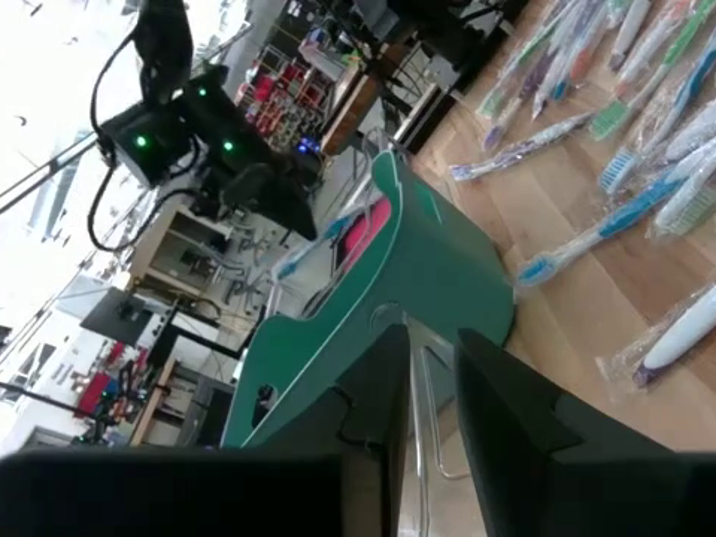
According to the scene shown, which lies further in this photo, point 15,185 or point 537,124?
point 15,185

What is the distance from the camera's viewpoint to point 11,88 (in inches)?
134.06

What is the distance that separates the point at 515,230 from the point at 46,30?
167.42 inches

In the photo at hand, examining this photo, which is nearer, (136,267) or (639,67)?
(639,67)

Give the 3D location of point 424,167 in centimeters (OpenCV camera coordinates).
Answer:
(9.7, -14.5, 69.2)

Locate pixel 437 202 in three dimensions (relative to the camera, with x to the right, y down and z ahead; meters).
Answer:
(0.062, -0.051, 0.369)

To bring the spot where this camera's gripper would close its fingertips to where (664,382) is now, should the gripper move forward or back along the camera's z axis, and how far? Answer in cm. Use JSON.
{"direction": "forward", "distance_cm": 11.1}

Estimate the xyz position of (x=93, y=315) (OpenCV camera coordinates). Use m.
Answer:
(-1.857, 0.331, 3.515)

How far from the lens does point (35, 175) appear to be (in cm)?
359.6

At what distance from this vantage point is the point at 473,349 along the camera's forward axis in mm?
91

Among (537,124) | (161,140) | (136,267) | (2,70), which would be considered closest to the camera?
(537,124)

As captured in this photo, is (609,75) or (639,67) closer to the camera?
(639,67)

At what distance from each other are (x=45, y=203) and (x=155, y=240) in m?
0.788

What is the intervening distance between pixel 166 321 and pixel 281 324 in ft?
11.199

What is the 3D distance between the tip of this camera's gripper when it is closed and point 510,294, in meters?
0.254

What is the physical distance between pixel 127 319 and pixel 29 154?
139.6 centimetres

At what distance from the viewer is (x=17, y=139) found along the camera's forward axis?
138.99 inches

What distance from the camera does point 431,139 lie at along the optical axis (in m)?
0.715

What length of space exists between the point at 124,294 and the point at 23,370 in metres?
0.797

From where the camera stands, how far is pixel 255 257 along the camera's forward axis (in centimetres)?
441.3

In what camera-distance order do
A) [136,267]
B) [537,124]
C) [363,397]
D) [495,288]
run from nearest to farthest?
[363,397] → [495,288] → [537,124] → [136,267]

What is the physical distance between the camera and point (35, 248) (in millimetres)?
3662

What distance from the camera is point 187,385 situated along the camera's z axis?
3.609 metres

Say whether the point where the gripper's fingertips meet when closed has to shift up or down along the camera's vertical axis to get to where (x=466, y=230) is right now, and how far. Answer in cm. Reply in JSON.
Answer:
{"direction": "up", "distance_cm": 5.0}

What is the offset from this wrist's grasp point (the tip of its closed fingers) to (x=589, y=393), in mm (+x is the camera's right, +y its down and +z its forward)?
(110, 48, 147)

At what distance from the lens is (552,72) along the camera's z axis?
1.533 ft

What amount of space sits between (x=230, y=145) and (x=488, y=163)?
0.900 feet
